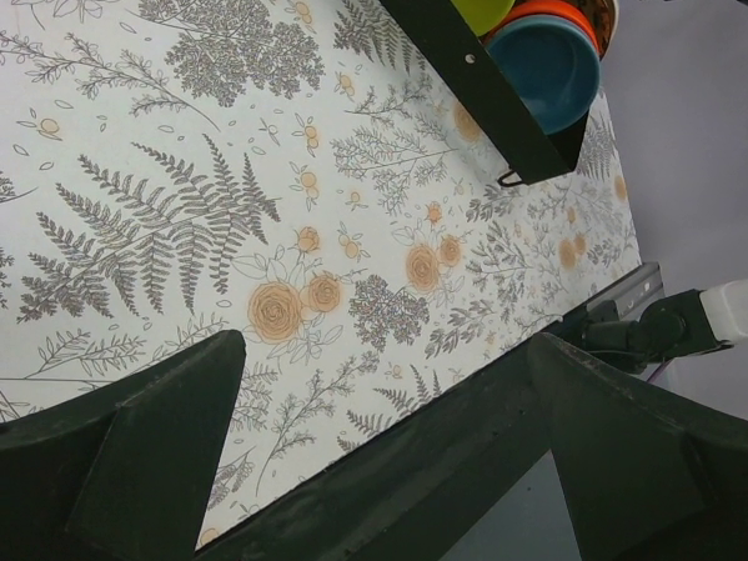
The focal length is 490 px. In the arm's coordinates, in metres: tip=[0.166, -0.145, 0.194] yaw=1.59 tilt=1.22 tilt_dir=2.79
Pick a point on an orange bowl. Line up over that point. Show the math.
Orange bowl: pixel (556, 8)
Spot straight below the gripper: (170, 355)
Offset right in the picture ≈ 0.258 m
Offset up in the picture ≈ 0.302 m
Picture right, in the arm's axes = (cos(yaw), sin(yaw)) = (cos(1.59), sin(1.59)) = (-0.019, 1.000)
Picture up, in the arm's axes = (-sin(yaw), cos(yaw)) = (-1.000, -0.019)
Move = offset right × picture right + offset up × picture up = 0.258 × (-0.019, 1.000) + 0.302 × (-1.000, -0.019) = (-0.307, 0.252) m
Goal = tip + move = (0.166, -0.145) + (-0.307, 0.252) = (-0.141, 0.107) m
Distance to move = √((-0.307)² + 0.252²) = 0.397 m
Lined up before moving (within 0.02 m)? 0.397 ≥ 0.02, so no
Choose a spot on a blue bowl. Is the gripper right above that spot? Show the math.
Blue bowl: pixel (542, 53)
Spot straight below the gripper: (170, 355)
Offset right in the picture ≈ 0.267 m
Offset up in the picture ≈ 0.274 m
Picture right, in the arm's axes = (cos(yaw), sin(yaw)) = (cos(1.59), sin(1.59)) = (-0.019, 1.000)
Picture up, in the arm's axes = (-sin(yaw), cos(yaw)) = (-1.000, -0.019)
Move = offset right × picture right + offset up × picture up = 0.267 × (-0.019, 1.000) + 0.274 × (-1.000, -0.019) = (-0.279, 0.262) m
Goal = tip + move = (0.166, -0.145) + (-0.279, 0.262) = (-0.113, 0.117) m
Distance to move = √((-0.279)² + 0.262²) = 0.383 m
Lined up (within 0.02 m)? 0.383 ≥ 0.02, so no
